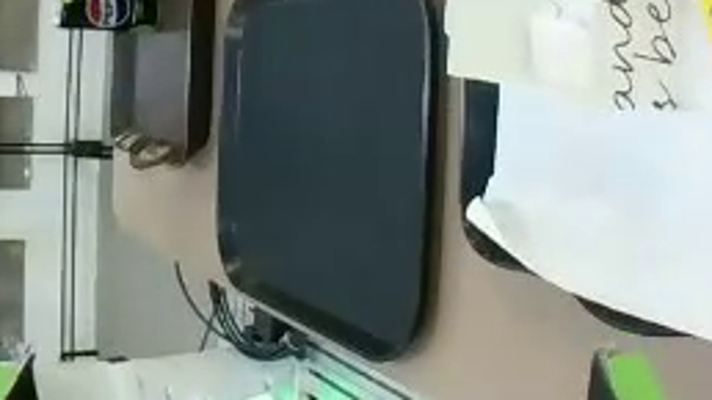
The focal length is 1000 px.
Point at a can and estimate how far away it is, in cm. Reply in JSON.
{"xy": [114, 9], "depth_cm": 109.1}
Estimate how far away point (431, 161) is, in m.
0.614
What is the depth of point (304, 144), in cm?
77.6
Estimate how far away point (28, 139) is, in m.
4.074
